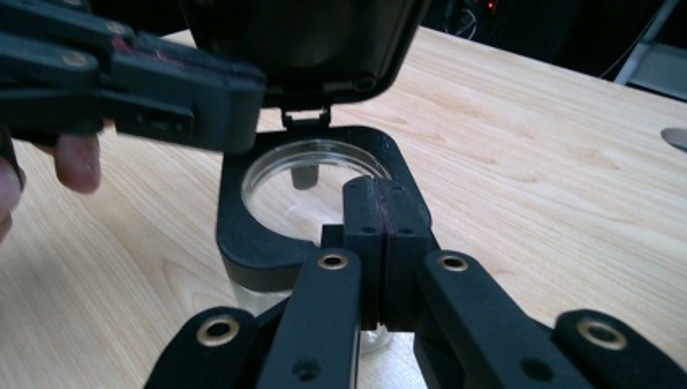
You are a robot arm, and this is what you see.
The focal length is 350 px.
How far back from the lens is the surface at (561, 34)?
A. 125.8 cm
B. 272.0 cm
A.
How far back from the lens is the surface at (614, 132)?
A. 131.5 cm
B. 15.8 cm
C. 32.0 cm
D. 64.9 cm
C.
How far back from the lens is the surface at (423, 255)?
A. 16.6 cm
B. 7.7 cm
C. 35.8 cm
B.
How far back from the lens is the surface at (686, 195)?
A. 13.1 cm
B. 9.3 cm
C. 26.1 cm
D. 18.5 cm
C.
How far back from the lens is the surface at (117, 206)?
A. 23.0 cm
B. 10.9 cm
A.
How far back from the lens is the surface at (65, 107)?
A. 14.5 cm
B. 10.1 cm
B.
